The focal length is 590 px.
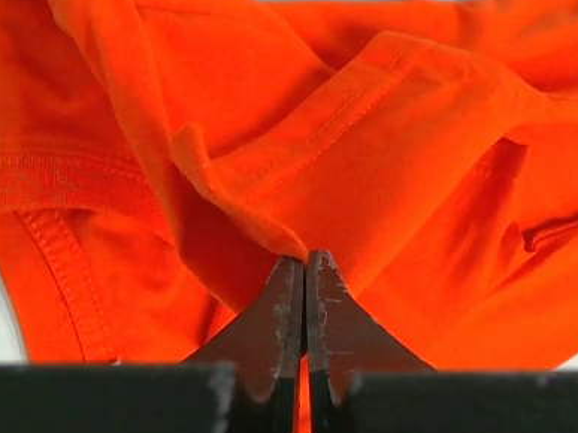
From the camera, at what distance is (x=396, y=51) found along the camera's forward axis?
242mm

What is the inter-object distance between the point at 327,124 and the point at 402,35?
0.056 m

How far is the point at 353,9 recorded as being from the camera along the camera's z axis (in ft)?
0.834

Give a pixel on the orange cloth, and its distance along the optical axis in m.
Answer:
(426, 118), 0.231 m

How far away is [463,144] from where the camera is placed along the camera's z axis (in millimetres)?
233

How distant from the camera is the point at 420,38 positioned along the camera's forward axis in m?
0.246

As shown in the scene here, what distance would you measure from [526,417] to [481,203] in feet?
0.941

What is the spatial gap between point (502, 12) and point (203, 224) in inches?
8.34

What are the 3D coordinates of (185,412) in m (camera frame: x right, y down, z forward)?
(-0.006, 0.011, 0.034)

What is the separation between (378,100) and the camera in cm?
23.4

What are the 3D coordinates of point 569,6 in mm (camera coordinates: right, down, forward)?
(159, -119, 319)

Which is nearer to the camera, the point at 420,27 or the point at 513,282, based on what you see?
the point at 420,27

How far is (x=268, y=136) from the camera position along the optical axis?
22.5 cm

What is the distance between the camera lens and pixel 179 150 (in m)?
0.169

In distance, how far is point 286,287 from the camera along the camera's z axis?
0.382 feet

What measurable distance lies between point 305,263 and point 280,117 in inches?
4.53

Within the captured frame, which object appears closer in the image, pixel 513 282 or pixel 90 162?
pixel 90 162

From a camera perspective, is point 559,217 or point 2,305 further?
point 559,217
